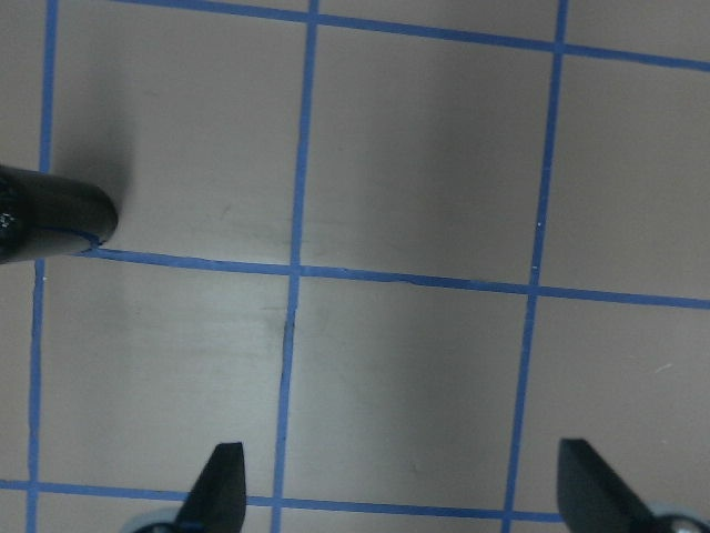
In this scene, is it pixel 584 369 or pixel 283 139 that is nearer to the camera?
pixel 283 139

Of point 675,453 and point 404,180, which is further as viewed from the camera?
point 675,453

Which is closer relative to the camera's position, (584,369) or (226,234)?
(226,234)

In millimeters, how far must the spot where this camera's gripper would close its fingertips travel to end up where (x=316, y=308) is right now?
354

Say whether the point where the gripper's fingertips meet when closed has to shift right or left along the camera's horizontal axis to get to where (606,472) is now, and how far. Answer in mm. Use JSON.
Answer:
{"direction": "right", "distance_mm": 48}

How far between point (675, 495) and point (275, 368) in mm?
449

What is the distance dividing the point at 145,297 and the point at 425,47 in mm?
363

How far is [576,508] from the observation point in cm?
13.4

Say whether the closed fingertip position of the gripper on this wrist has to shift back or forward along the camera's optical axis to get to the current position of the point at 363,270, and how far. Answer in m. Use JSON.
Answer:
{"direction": "forward", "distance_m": 0.349}

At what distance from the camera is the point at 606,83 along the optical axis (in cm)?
50.8

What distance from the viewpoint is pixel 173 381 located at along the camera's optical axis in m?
0.51

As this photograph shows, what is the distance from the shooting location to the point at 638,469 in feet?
1.79

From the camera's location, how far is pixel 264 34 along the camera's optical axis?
484 mm

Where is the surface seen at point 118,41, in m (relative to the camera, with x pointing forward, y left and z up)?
(0.477, 0.225, 0.209)

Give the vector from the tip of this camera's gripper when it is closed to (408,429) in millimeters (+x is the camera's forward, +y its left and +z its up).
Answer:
(365, -38, -109)

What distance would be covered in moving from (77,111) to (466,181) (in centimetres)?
37.7

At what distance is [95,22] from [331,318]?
0.35m

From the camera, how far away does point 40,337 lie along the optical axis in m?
0.49

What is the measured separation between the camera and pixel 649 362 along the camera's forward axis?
0.54 meters

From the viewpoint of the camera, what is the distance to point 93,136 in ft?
1.58

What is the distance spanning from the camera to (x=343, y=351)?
1.689 ft

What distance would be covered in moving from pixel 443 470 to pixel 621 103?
41.3 centimetres

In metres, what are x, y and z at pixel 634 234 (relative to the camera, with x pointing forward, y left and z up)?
(0.523, -0.280, 0.031)

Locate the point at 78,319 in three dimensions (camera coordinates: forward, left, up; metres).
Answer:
(0.496, 0.273, -0.052)

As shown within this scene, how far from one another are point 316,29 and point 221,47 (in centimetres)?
9.1
